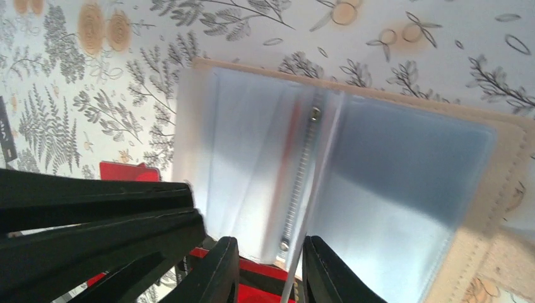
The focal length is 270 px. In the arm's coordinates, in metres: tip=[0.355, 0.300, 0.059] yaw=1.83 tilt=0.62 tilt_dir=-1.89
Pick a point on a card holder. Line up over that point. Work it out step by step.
Card holder: pixel (380, 170)
Spot straight below the gripper: (321, 213)
Error right in the image ≈ 0.026 m
Error up in the image ≈ 0.023 m
Image right, in the arm's axes = (cos(yaw), sin(yaw)) = (cos(1.83), sin(1.83)) = (-0.256, 0.967)
Image up, in the arm's axes = (-sin(yaw), cos(yaw)) = (-0.967, -0.256)
Move = error right · image right + error up · image up = 0.026 · (-0.256, 0.967) + 0.023 · (-0.967, -0.256) = (-0.029, 0.019) m
Target = tip + move = (0.355, 0.300) + (-0.029, 0.019) = (0.326, 0.319) m
Length of the move = √((-0.029)² + 0.019²) = 0.035 m
Already lined up (within 0.02 m)? 0.035 ≥ 0.02, so no
